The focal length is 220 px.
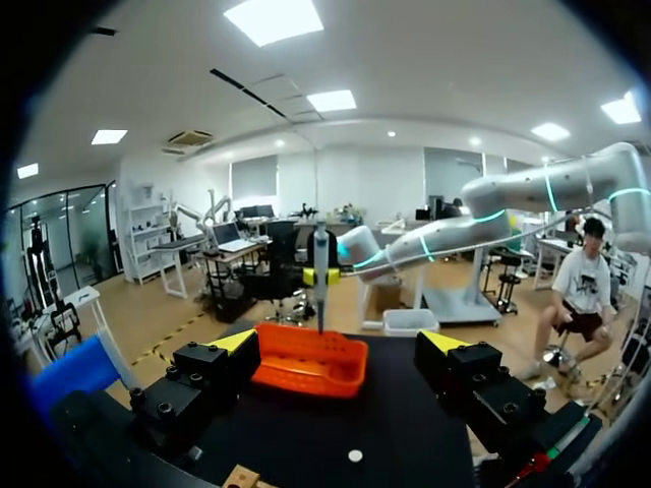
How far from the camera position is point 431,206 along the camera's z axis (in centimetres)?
471.3

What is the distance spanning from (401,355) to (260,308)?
2114 millimetres

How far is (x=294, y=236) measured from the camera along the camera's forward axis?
1909mm

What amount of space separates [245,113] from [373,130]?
233.4cm

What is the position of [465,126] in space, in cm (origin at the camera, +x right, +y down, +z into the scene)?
(221.1, -219.0, 272.8)

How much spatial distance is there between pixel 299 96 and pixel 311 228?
2318mm

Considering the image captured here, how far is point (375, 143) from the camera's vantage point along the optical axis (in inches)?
179.10

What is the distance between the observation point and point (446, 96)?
2006mm

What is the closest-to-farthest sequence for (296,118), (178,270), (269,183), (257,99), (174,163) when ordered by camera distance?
(257,99), (178,270), (296,118), (174,163), (269,183)

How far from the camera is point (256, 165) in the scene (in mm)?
5372

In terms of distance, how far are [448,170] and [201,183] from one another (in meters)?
6.364

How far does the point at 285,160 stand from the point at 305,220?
80.90 inches

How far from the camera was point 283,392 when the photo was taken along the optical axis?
0.403 metres

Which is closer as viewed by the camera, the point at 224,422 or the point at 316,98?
the point at 224,422

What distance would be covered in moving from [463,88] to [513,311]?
2.745 metres

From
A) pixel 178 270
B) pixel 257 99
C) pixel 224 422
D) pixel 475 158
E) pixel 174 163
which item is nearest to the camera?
pixel 224 422

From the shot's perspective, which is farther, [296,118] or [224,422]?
[296,118]

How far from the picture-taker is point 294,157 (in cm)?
507.9

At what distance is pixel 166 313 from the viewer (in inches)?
79.52

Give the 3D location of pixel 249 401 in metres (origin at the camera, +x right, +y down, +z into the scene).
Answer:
(-0.190, 0.323, 0.366)

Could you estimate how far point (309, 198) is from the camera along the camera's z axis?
206.21 inches

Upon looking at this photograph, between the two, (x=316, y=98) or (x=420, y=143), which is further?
(x=420, y=143)

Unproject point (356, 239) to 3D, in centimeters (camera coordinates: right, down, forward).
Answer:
(5.9, -4.3, 61.7)
